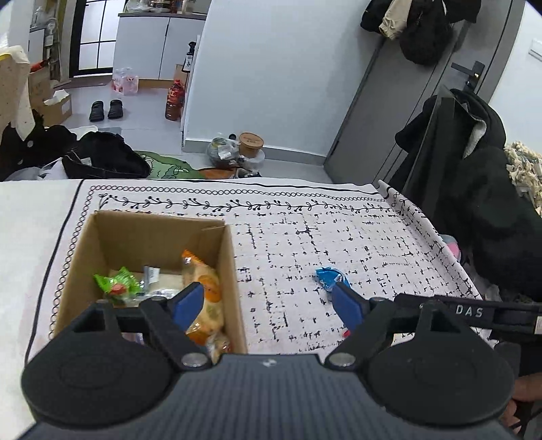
In the real scene, point (115, 353) and point (241, 181) are separated by forty-four centimetres, point to point.
In terms of distance to the camera, between point (115, 353) and point (251, 161) the larger belongs to point (251, 161).
Going straight from point (251, 161) to point (173, 146) covers forty-seven centimetres.
Point (134, 78) appears at a camera distance of one hundred sixty-nine centimetres.
The segment joining point (146, 190) and point (134, 78) has a length of two hundred three centimetres.
The picture puts point (297, 124) at a depth of one hundred forty centimetres.
The picture puts point (241, 181) at a depth of forty-eight centimetres.
